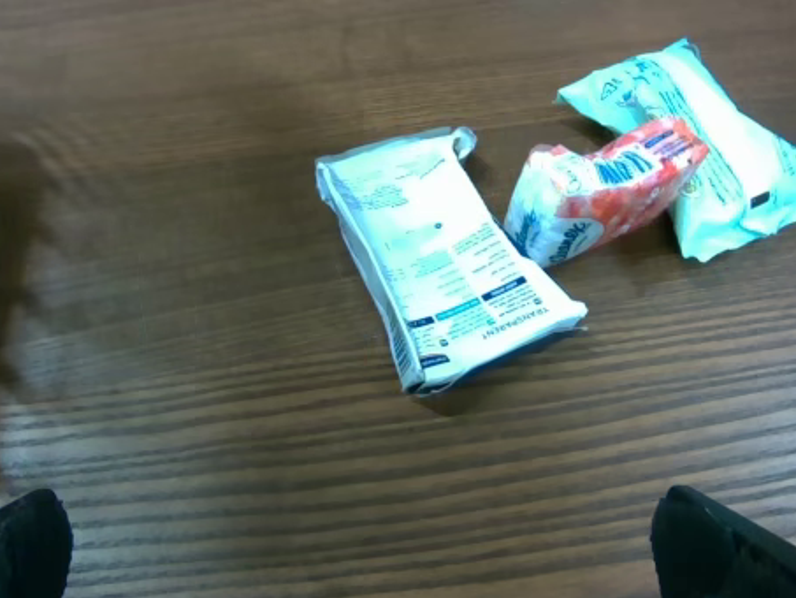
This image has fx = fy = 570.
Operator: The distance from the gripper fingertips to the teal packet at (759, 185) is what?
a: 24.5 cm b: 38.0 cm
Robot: a
